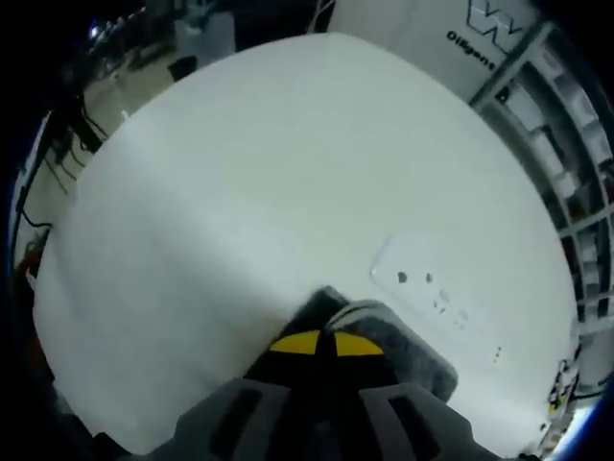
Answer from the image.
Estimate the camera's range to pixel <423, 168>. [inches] 9.2 in.
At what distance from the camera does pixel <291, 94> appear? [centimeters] 23.3 cm.
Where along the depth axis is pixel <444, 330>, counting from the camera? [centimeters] 17.7 cm.
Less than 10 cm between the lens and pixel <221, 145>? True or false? False.
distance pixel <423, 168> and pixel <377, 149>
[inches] 2.8 in.
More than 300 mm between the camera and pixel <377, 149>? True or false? False.
